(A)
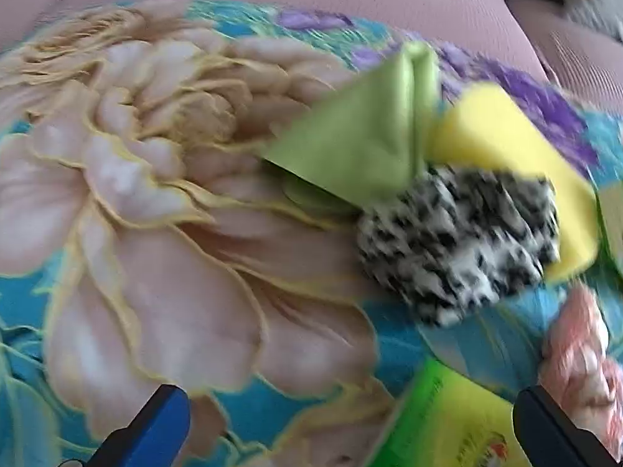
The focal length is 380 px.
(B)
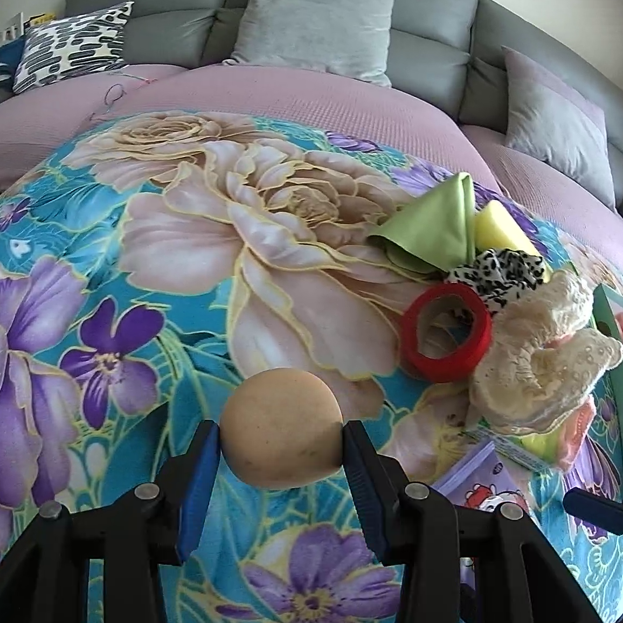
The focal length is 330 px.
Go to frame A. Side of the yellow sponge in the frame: right.
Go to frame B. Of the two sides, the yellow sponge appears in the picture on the right.
